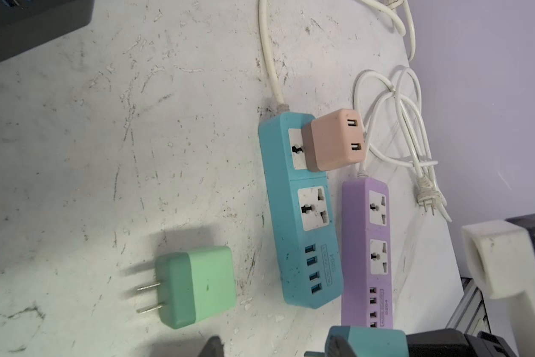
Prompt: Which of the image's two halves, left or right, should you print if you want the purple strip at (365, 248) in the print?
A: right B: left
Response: A

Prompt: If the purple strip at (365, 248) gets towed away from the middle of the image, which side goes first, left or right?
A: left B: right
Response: B

